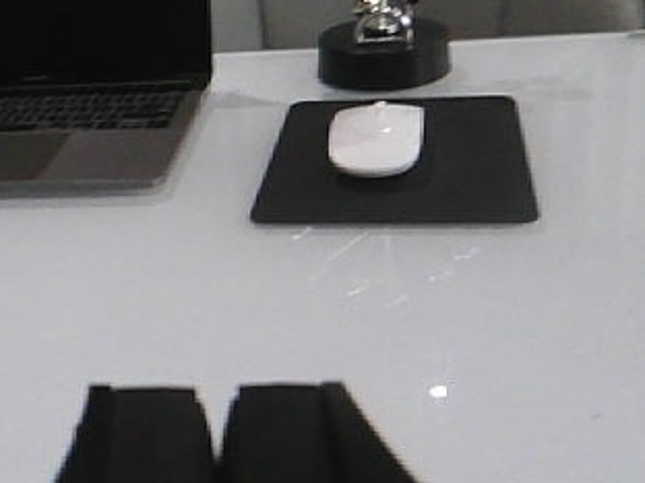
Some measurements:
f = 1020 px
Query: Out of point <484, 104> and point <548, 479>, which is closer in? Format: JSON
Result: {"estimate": "point <548, 479>"}
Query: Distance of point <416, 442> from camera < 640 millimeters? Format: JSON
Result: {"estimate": true}
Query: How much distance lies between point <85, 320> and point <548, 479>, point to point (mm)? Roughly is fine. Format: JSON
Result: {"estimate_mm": 233}
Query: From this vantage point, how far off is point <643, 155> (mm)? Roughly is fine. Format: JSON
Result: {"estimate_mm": 651}
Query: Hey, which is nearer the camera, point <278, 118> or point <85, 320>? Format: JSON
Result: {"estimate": "point <85, 320>"}
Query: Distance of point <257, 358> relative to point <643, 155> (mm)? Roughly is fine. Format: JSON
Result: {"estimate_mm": 307}
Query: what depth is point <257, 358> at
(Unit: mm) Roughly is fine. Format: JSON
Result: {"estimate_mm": 470}
